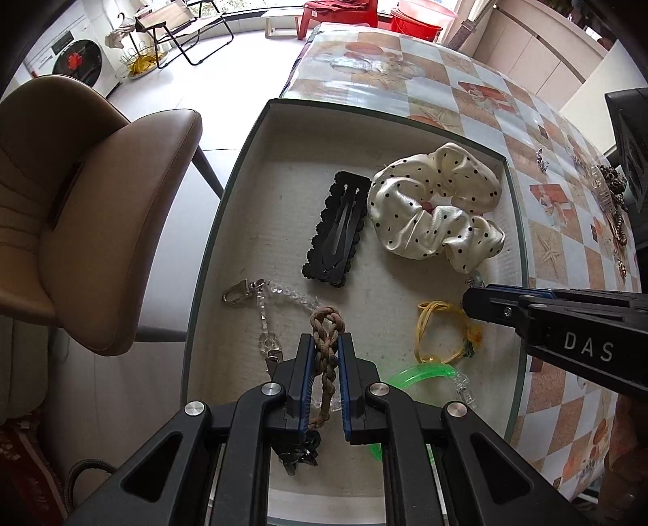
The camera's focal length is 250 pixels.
Poking the cream polka-dot scrunchie so it moves toward the image's vertical centre line: right or left side?

right

If a flashlight at the black scalloped hair clip were aimed straight at the cream polka-dot scrunchie, which way across the photo would its beam point, left or right?

right

On a slide of this picture viewed from its printed side, which way from the black scalloped hair clip is the metal clasp, left or right?

left

In pixel coordinates where y counts downward from the top row, which of the metal clasp or the cream polka-dot scrunchie has the larger y value?

the metal clasp

